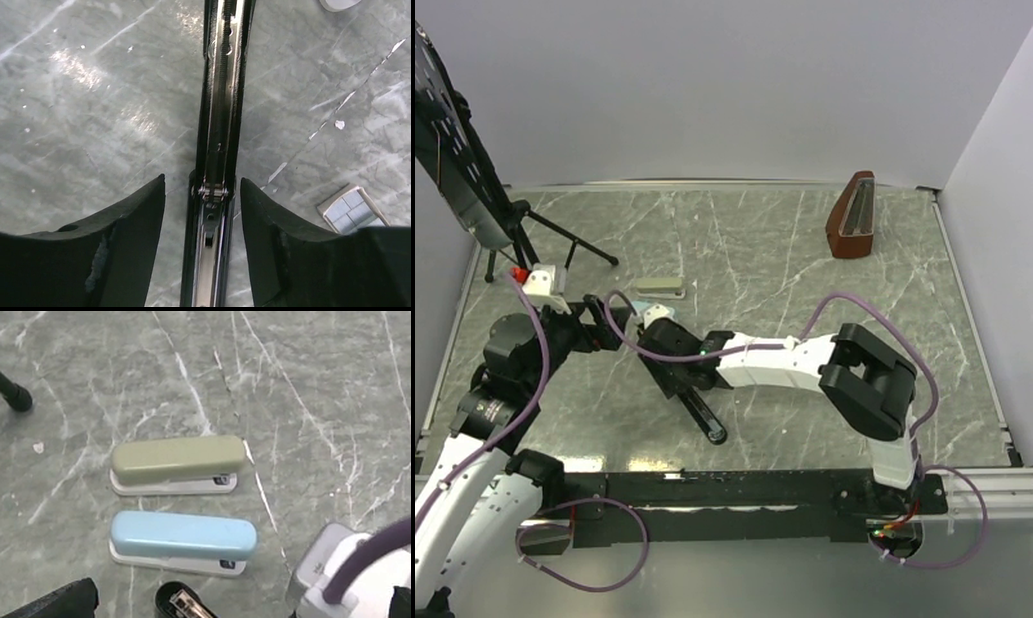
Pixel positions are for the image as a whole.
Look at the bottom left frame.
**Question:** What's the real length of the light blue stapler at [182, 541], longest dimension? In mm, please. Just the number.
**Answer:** 101

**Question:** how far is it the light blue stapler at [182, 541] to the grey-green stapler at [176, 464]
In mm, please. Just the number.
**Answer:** 66

